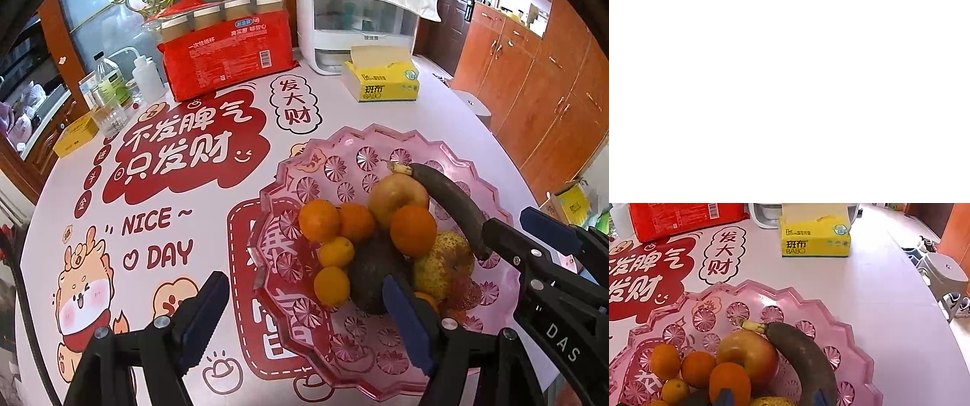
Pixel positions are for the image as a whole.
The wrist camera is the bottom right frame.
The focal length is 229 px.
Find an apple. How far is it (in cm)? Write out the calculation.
Position in the image: (749, 354)
Edge pixels: (724, 338), (774, 373)
Span in pixels = sqrt((774 - 724)**2 + (373 - 338)**2) = 61 px
Physical span ~ 6.2 cm
Depth = focal length * physical span / span in pixels = 229 * 6.2 / 61 = 23.3 cm
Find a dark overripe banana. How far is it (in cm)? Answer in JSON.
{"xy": [807, 354], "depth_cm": 21.5}
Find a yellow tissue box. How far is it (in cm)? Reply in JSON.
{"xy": [815, 236], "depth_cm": 37.8}
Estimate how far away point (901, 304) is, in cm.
34.0
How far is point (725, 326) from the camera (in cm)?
27.5
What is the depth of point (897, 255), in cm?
42.8
